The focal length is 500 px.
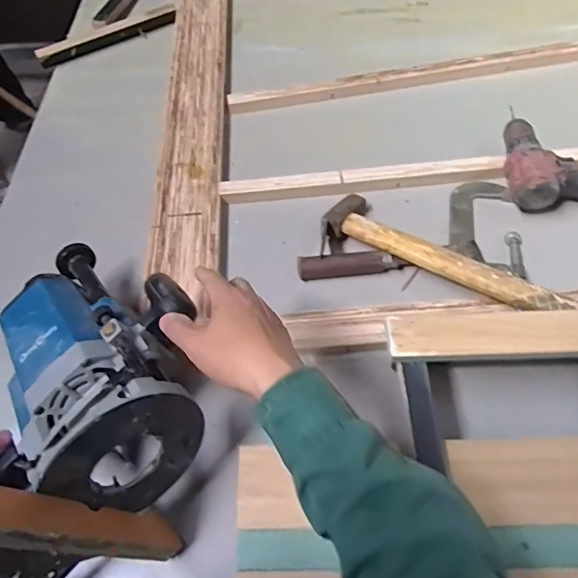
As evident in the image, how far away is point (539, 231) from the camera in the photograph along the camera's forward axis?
73.5 centimetres

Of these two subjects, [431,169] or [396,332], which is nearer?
[396,332]

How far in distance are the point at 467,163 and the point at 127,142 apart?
55.2cm

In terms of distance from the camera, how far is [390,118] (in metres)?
0.779

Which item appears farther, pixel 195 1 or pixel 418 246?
pixel 195 1

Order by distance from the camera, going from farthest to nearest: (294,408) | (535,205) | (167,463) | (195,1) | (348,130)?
(195,1) > (348,130) > (535,205) > (167,463) > (294,408)

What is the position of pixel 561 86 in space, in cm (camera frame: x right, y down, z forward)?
(45.8, -34.2, 82.4)

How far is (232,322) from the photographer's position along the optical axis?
1.262 ft

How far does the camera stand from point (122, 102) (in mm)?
875

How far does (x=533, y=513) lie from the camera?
473 mm

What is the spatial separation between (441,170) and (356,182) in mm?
130

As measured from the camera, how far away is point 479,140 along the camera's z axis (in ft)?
2.585

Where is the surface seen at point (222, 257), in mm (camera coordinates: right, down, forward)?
(-94, -46, 698)

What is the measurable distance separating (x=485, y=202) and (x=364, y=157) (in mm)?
193

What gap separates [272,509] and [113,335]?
22.3 cm

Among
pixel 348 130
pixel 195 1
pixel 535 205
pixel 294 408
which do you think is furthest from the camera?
pixel 195 1

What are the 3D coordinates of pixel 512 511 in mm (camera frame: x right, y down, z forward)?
(200, 198, 475)

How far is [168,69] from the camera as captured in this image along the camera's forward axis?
862mm

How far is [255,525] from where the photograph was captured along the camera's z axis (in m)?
0.479

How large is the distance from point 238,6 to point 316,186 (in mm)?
500

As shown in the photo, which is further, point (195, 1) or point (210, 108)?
point (195, 1)

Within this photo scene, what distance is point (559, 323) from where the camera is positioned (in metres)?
0.519

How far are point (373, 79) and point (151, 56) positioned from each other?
0.417 meters
